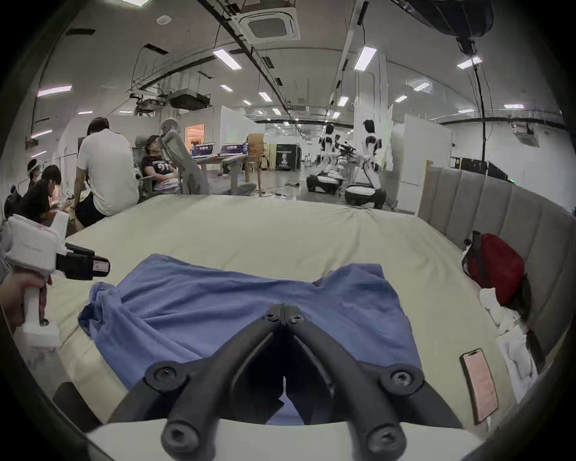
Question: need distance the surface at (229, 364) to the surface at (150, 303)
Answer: 32.8 cm

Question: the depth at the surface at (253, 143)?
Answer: 176.9 cm

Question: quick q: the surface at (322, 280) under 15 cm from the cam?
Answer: no

